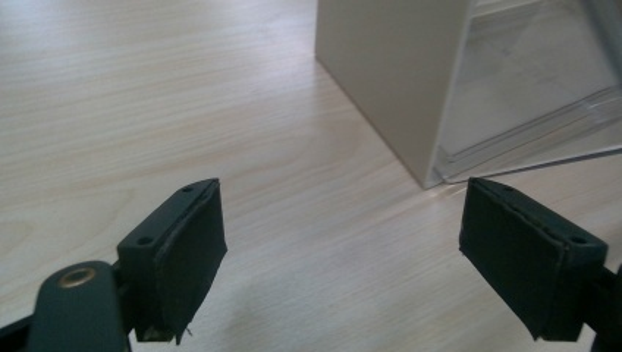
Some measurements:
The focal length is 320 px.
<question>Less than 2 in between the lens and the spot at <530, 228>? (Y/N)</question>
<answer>N</answer>
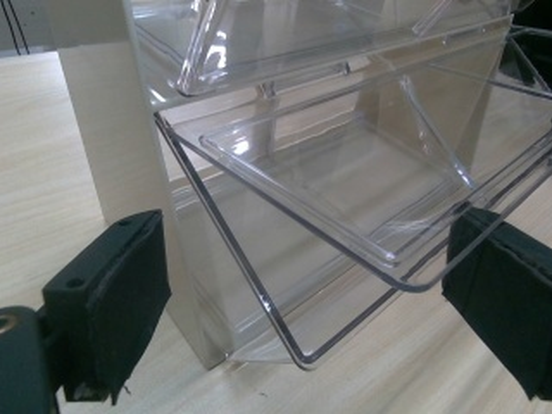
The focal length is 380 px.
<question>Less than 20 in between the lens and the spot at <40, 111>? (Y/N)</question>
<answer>Y</answer>
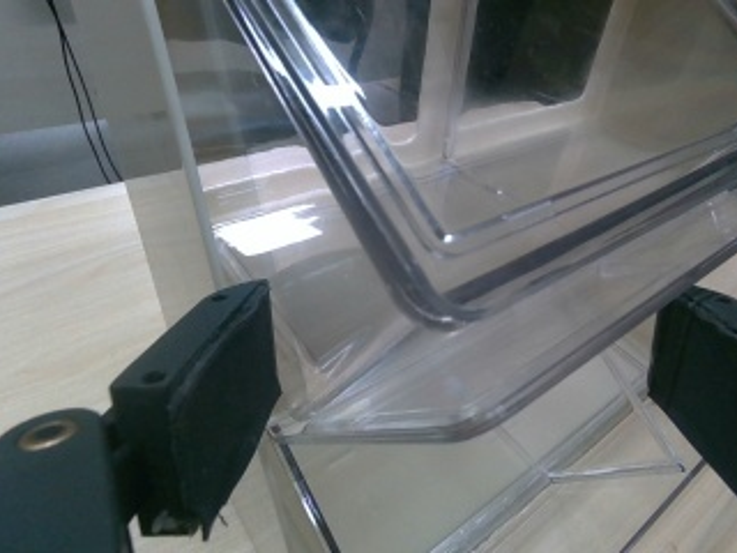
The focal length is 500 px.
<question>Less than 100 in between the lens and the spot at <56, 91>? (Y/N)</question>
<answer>Y</answer>
